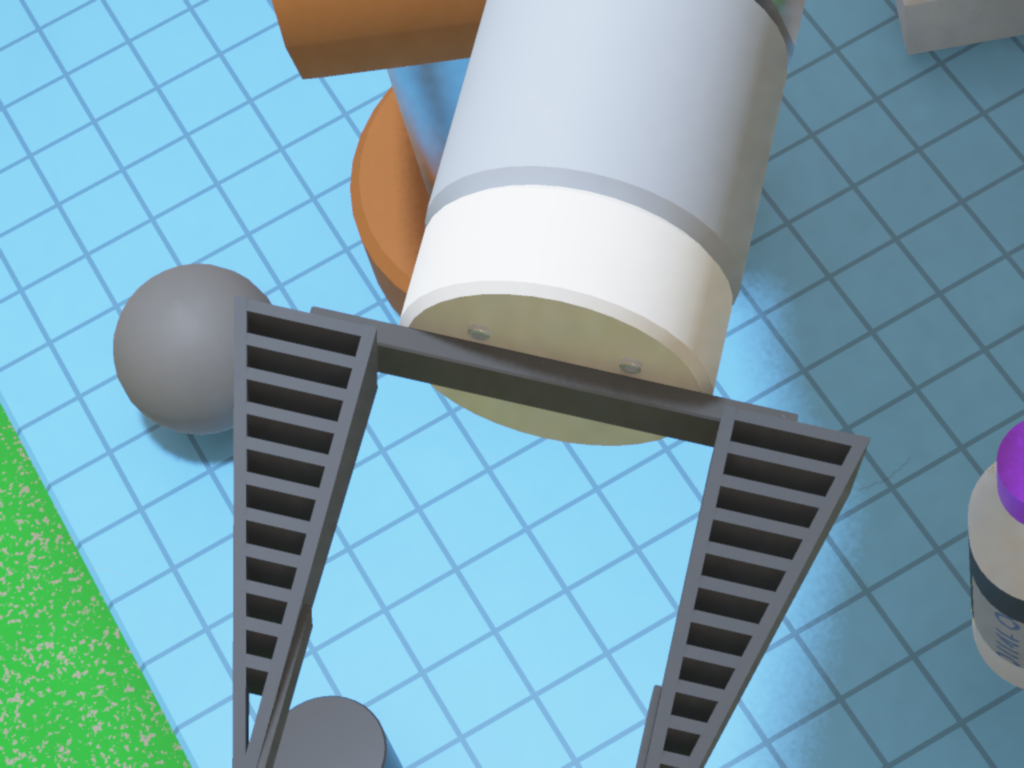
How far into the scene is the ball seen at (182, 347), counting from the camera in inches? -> 33.9
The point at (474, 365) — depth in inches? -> 23.3
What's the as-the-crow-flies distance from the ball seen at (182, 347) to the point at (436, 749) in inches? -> 6.0
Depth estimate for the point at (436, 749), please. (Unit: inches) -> 32.8
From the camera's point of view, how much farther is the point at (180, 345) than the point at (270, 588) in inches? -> 11.8
